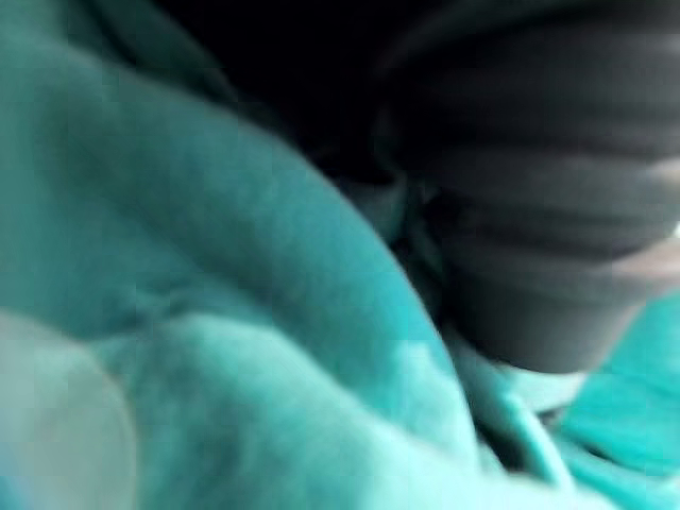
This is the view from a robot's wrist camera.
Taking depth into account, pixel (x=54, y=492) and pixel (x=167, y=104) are 0.078 m apart.
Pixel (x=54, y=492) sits 0.060 m from the camera.
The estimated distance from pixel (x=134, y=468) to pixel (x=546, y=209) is 0.088 m.
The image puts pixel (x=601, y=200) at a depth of 0.060 m.
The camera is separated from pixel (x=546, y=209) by 0.063 m.
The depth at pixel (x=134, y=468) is 0.055 m.
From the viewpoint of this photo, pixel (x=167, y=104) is 0.063 m away.
